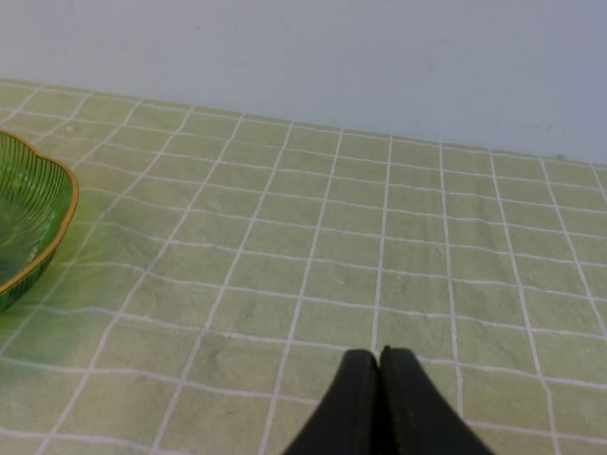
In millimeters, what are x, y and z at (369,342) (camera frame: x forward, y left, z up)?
(346, -39, -68)

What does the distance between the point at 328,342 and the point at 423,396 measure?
0.255 metres

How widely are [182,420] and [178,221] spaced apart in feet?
0.581

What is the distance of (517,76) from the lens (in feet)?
1.735

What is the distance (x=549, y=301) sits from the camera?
1.267 feet

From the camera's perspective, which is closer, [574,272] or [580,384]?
[580,384]

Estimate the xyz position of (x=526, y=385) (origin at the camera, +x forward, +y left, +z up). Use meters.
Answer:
(0.322, -0.125, -0.089)

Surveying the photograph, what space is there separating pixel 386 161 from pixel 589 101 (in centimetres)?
19.6

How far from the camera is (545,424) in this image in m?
0.300

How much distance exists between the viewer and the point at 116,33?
57.4 cm

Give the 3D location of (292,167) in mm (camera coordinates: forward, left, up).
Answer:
(518, 10, 52)

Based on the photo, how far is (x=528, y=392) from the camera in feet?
1.043

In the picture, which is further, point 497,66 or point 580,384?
point 497,66

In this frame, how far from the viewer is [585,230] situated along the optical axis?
1.516 feet

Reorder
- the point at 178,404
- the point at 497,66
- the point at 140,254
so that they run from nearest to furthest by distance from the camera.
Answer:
1. the point at 178,404
2. the point at 140,254
3. the point at 497,66

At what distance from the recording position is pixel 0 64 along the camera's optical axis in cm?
61.6

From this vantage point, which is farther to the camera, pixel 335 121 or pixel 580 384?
pixel 335 121

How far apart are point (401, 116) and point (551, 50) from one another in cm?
14.6

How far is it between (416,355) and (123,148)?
321 mm

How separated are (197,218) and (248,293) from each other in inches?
3.69

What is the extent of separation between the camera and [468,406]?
1.012 ft

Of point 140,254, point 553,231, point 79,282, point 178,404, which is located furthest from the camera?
point 553,231

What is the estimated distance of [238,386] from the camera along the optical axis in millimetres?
314
